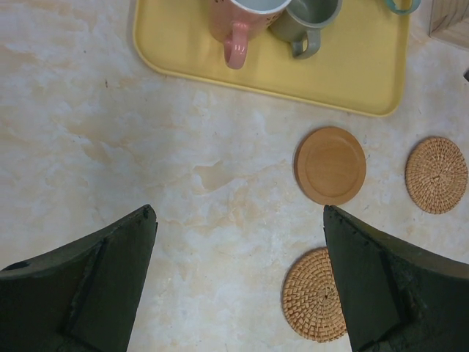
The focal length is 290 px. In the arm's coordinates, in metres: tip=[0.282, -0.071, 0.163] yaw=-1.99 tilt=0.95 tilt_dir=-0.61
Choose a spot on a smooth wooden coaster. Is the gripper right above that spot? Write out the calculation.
Smooth wooden coaster: pixel (330, 160)
Where the gripper would land: (205, 203)
Offset right in the picture ≈ 0.141 m
Offset up in the picture ≈ 0.047 m
Picture right, in the arm's axes = (cos(yaw), sin(yaw)) = (cos(-1.99), sin(-1.99)) = (-0.407, -0.913)
Picture up, in the arm's axes = (-sin(yaw), cos(yaw)) = (0.913, -0.407)
Move = offset right × picture right + offset up × picture up = 0.141 × (-0.407, -0.913) + 0.047 × (0.913, -0.407) = (-0.014, -0.148) m
Goal = tip + move = (0.282, -0.071) + (-0.014, -0.148) = (0.268, -0.219) m
Length of the move = √((-0.014)² + (-0.148)²) = 0.149 m
Lined up (within 0.02 m)? 0.149 ≥ 0.02, so no
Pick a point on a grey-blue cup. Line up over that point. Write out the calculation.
Grey-blue cup: pixel (300, 23)
Where the gripper would land: (205, 203)
Offset right in the picture ≈ 0.079 m
Offset up in the picture ≈ 0.164 m
Picture right, in the arm's axes = (cos(yaw), sin(yaw)) = (cos(-1.99), sin(-1.99)) = (-0.407, -0.913)
Picture up, in the arm's axes = (-sin(yaw), cos(yaw)) = (0.913, -0.407)
Move = offset right × picture right + offset up × picture up = 0.079 × (-0.407, -0.913) + 0.164 × (0.913, -0.407) = (0.118, -0.139) m
Goal = tip + move = (0.282, -0.071) + (0.118, -0.139) = (0.400, -0.210) m
Length of the move = √(0.118² + (-0.139)²) = 0.182 m
Already lined up (within 0.02 m)? 0.182 ≥ 0.02, so no
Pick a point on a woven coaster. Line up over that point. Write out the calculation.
Woven coaster: pixel (435, 169)
Where the gripper would land: (205, 203)
Offset right in the picture ≈ 0.294 m
Offset up in the picture ≈ 0.040 m
Picture right, in the arm's axes = (cos(yaw), sin(yaw)) = (cos(-1.99), sin(-1.99)) = (-0.407, -0.913)
Picture up, in the arm's axes = (-sin(yaw), cos(yaw)) = (0.913, -0.407)
Move = offset right × picture right + offset up × picture up = 0.294 × (-0.407, -0.913) + 0.040 × (0.913, -0.407) = (-0.083, -0.285) m
Goal = tip + move = (0.282, -0.071) + (-0.083, -0.285) = (0.199, -0.356) m
Length of the move = √((-0.083)² + (-0.285)²) = 0.297 m
Already lined up (within 0.02 m)? 0.297 ≥ 0.02, so no
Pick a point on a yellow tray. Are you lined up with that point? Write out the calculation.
Yellow tray: pixel (355, 75)
Where the gripper would land: (205, 203)
Offset right in the picture ≈ 0.176 m
Offset up in the picture ≈ 0.148 m
Picture right, in the arm's axes = (cos(yaw), sin(yaw)) = (cos(-1.99), sin(-1.99)) = (-0.407, -0.913)
Picture up, in the arm's axes = (-sin(yaw), cos(yaw)) = (0.913, -0.407)
Move = offset right × picture right + offset up × picture up = 0.176 × (-0.407, -0.913) + 0.148 × (0.913, -0.407) = (0.063, -0.221) m
Goal = tip + move = (0.282, -0.071) + (0.063, -0.221) = (0.345, -0.292) m
Length of the move = √(0.063² + (-0.221)²) = 0.230 m
Lined up (within 0.02 m)? 0.230 ≥ 0.02, so no
